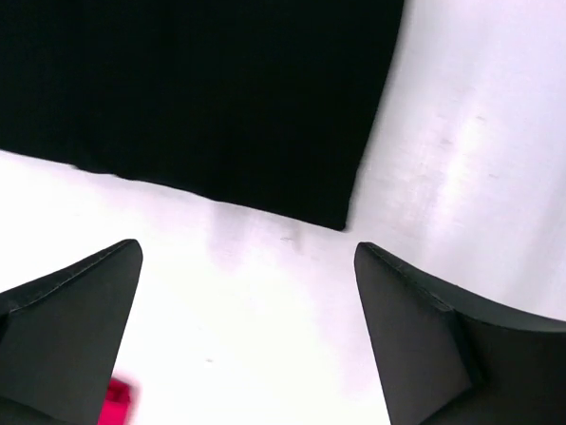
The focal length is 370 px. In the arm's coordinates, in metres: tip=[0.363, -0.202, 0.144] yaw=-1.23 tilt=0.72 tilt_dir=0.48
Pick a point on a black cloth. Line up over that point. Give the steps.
Black cloth: at (221, 86)
Spot straight below the gripper: (273, 203)
Offset right in the image ≈ -0.032 m
Offset up in the image ≈ 0.077 m
Image right, in the arm's axes = (cos(yaw), sin(yaw)) = (cos(-1.23), sin(-1.23)) = (0.334, -0.942)
Image up, in the arm's axes = (-sin(yaw), cos(yaw)) = (0.942, 0.334)
Move = offset right × image right + offset up × image up = -0.032 × (0.334, -0.942) + 0.077 × (0.942, 0.334) = (0.062, 0.056) m
Goal = tip + move = (0.363, -0.202) + (0.062, 0.056) = (0.425, -0.146) m
Distance to move = √(0.062² + 0.056²) = 0.084 m
Already lined up (within 0.02 m)? 0.084 ≥ 0.02, so no
